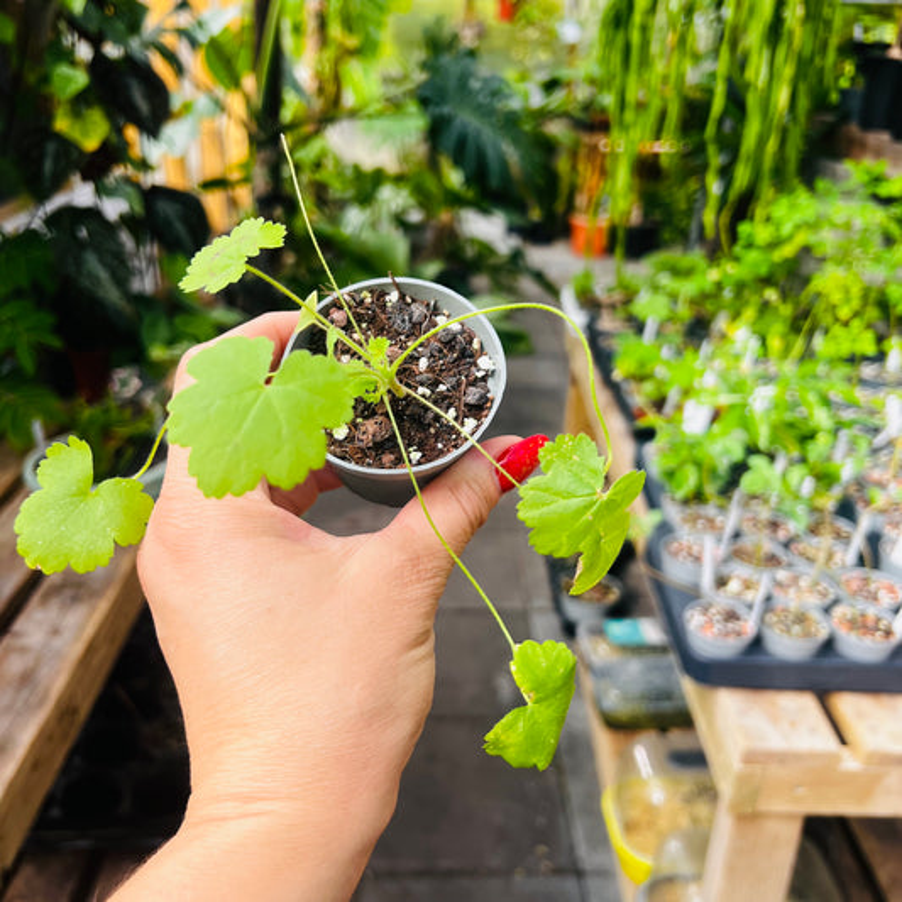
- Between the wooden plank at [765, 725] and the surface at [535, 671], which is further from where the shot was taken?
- the wooden plank at [765, 725]
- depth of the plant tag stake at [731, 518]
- roughly 94.6 cm
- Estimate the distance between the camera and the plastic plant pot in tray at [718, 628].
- roughly 84.5 cm
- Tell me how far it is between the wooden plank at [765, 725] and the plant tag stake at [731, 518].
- roughly 21.5 cm
